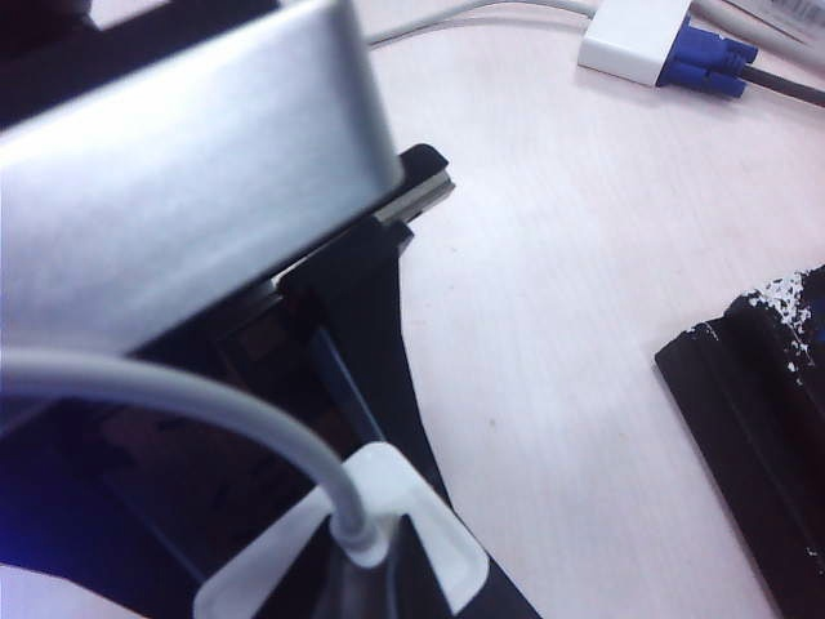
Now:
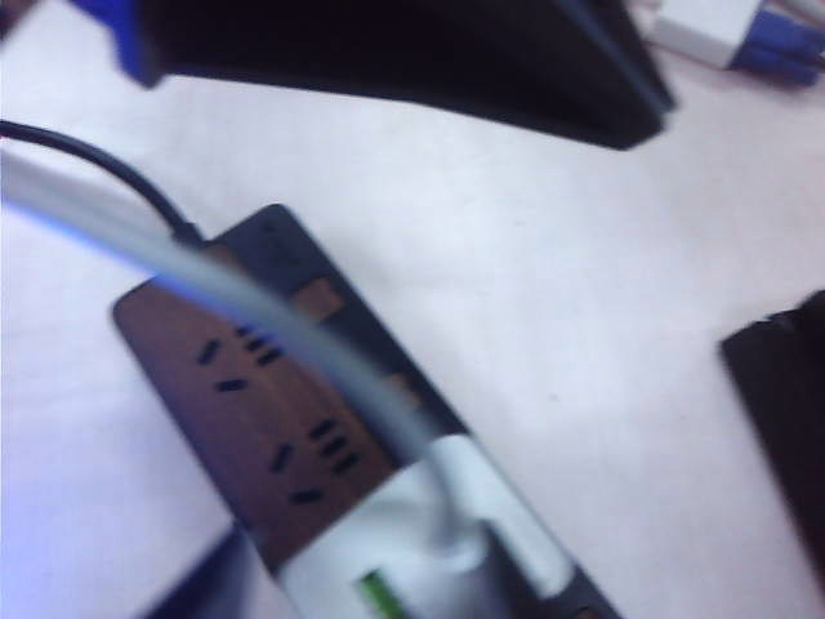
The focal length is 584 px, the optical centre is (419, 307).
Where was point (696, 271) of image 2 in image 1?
[630, 286]
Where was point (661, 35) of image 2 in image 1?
[588, 57]
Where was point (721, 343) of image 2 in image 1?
[654, 356]
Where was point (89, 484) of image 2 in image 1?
hidden
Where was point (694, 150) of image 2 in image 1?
[624, 166]
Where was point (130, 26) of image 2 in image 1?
moved
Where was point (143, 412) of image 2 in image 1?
hidden
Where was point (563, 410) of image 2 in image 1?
[501, 433]
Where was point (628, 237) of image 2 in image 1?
[561, 256]
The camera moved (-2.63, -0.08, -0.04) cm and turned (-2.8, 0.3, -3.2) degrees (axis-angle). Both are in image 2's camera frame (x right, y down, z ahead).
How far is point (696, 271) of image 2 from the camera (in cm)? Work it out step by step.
In image 1: (630, 286)
Lens distortion: small
Without the rotation = (630, 286) rotated by (2.8, -0.3, 3.2) degrees = (629, 269)
Disparity in x = 629 - 696 = -67 px
Pixels from centre = 629 - 419 = 210 px
Depth = (focal length · move right - pixels from centre · move ahead) / disparity = (584 · (-2.63) - 210 · (-0.04)) / (-67) = (-1535.92 - (-8.4)) / (-67) = -1527.52 / (-67) = 22.8 cm
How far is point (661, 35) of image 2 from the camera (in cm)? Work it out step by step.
In image 1: (588, 57)
Lens distortion: small
Without the rotation = (588, 57) rotated by (2.8, -0.3, 3.2) degrees = (603, 33)
Disparity in x = 603 - 661 = -58 px
Pixels from centre = 603 - 419 = 184 px
Depth = (focal length · move right - pixels from centre · move ahead) / disparity = (584 · (-2.63) - 184 · (-0.04)) / (-58) = (-1535.92 - (-7.36)) / (-58) = -1528.56 / (-58) = 26.4 cm
